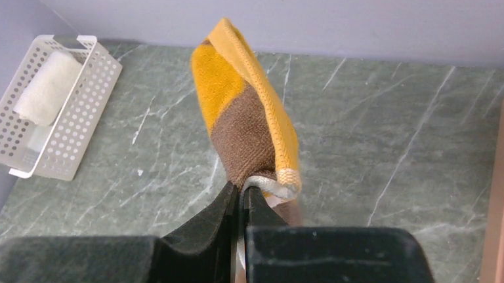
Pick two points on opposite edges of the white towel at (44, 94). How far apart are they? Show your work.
Real size ~ 16.3 cm
Edges: (30, 120), (68, 53)
Size in pixels = sqrt((68 - 30)**2 + (120 - 53)**2) = 77 px
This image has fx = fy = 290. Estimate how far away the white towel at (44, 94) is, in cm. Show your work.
Distance from the camera = focal length * real size / size in pixels = 290 * 16.3 / 77 = 61.4 cm
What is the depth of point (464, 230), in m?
0.331
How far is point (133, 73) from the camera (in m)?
0.609
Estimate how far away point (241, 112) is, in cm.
14.4
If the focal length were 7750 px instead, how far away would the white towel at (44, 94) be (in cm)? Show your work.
Distance from the camera = focal length * real size / size in pixels = 7750 * 16.3 / 77 = 1640.6 cm
